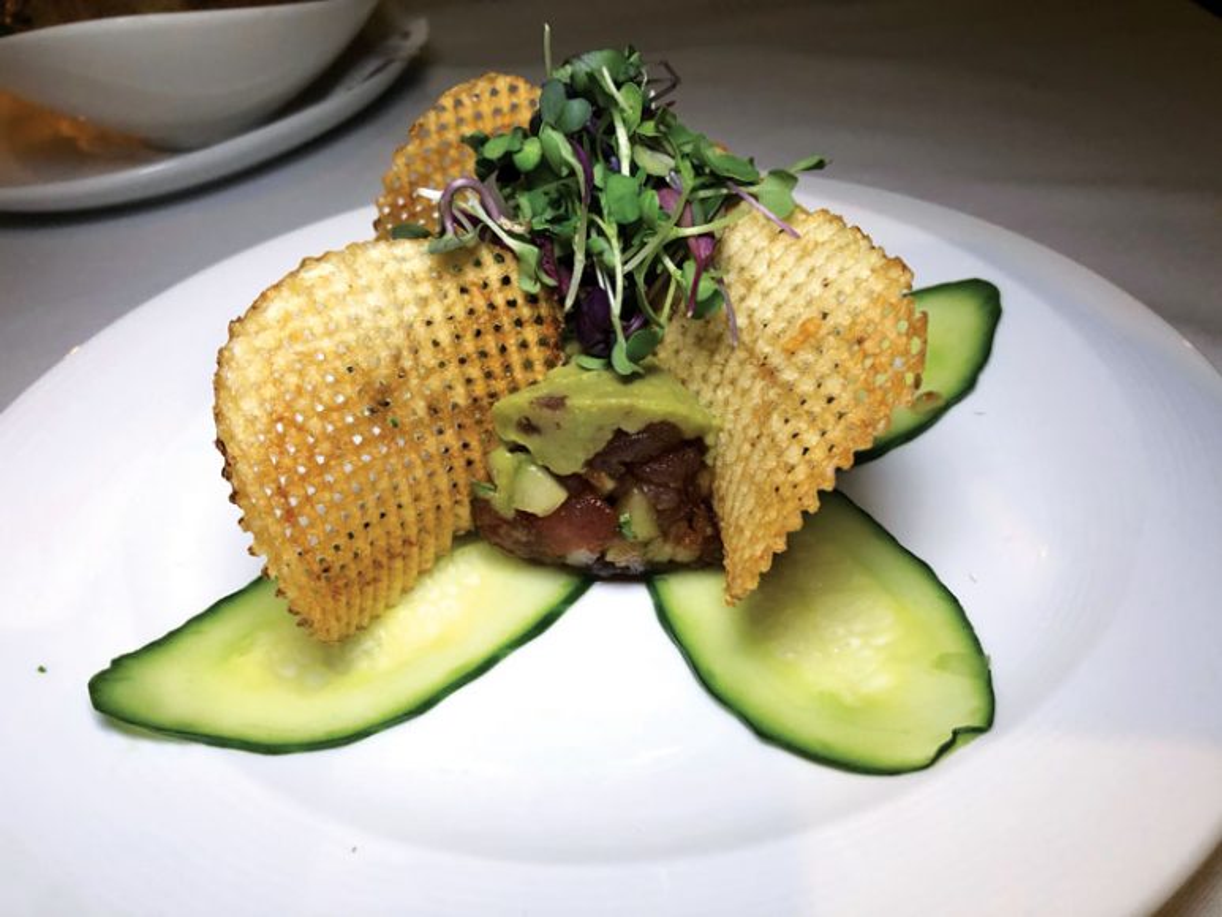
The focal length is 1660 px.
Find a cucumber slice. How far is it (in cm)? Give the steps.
Position in the image: (345, 679)
Edges: (103, 712), (587, 584)
Size in pixels = √((587 - 103)² + (712 - 584)²) = 501 px
Real size ≈ 9.0 cm
Depth = focal length × real size / size in pixels = 1660 × 9.0 / 501 = 29.8 cm
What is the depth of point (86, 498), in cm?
32.9
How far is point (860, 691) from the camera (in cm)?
28.1
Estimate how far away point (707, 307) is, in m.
0.30
